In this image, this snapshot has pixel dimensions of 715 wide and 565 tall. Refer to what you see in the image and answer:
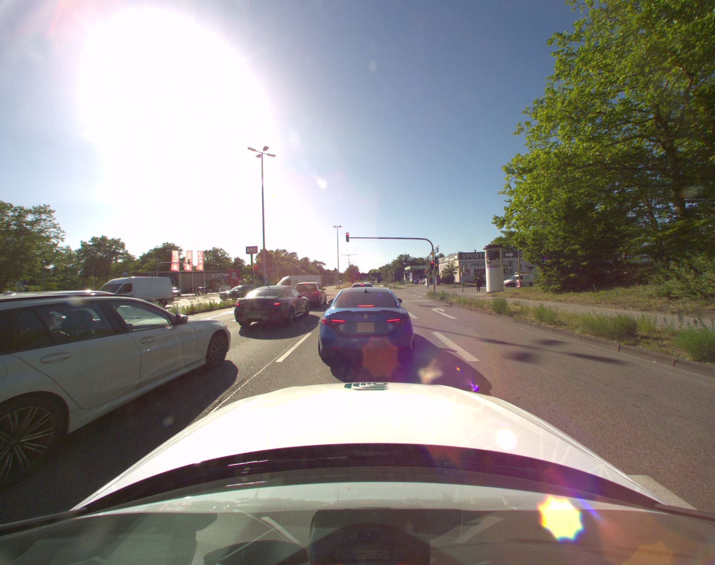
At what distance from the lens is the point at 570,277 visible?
14425 mm

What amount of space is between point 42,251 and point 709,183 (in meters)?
41.3

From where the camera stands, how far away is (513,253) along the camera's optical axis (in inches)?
2153

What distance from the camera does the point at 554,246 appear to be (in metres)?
14.5

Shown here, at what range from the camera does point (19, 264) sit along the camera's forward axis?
19.5 meters

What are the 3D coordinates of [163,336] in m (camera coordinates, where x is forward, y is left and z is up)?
(3.61, 2.69, -0.75)

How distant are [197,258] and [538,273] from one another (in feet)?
192

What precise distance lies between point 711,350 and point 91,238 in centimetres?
11219

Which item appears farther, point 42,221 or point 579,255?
point 42,221

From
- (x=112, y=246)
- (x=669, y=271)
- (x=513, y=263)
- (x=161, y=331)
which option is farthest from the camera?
(x=112, y=246)

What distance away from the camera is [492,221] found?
83.4 ft

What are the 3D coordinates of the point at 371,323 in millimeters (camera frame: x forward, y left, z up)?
(4700, -159, -731)

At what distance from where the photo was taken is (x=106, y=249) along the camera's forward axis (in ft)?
252

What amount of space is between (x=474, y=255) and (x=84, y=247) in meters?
102

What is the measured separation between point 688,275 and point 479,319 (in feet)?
22.1

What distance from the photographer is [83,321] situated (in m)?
3.96

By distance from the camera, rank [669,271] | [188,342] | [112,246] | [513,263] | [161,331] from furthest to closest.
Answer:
[112,246] > [513,263] > [669,271] > [188,342] > [161,331]

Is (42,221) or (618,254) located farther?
(42,221)

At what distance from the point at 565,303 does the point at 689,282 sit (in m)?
4.26

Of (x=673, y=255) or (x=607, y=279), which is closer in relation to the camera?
(x=673, y=255)

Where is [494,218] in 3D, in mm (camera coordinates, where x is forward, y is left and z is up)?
(25285, -12436, 5846)

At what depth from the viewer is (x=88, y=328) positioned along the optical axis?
3858mm

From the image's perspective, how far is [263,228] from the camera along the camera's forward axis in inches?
1026
